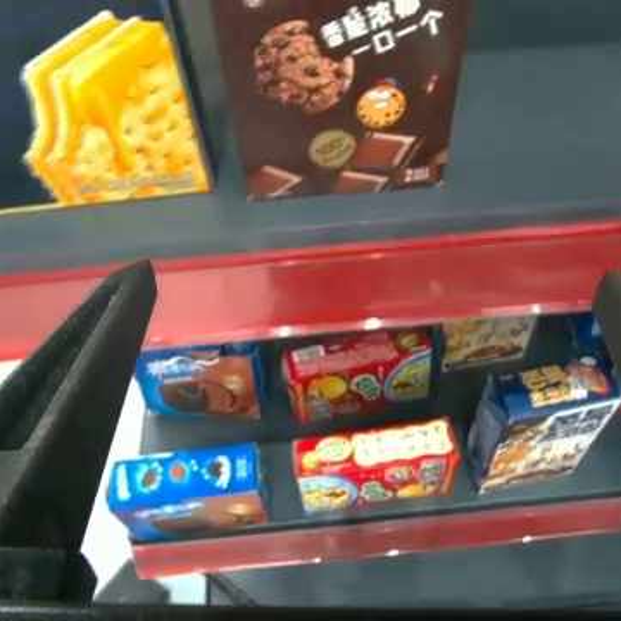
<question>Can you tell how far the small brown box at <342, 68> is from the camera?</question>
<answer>about 224 mm</answer>
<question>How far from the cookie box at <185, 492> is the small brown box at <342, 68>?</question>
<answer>about 411 mm</answer>
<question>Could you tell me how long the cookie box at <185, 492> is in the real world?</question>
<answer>about 139 mm</answer>
